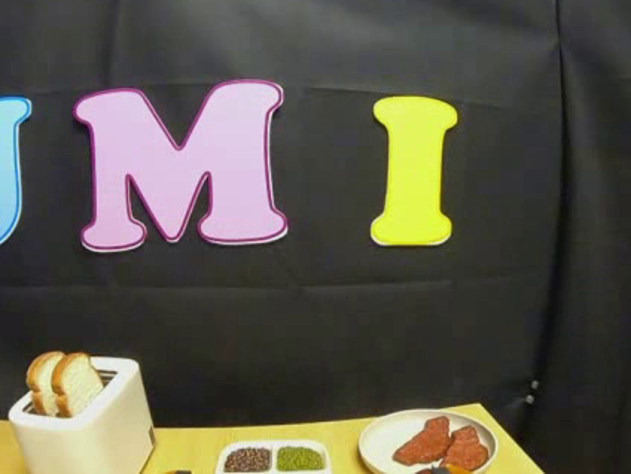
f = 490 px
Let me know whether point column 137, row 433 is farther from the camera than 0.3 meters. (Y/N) Y.
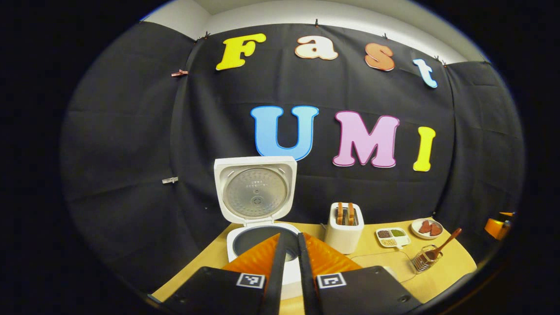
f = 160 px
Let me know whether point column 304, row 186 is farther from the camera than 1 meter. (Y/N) N.
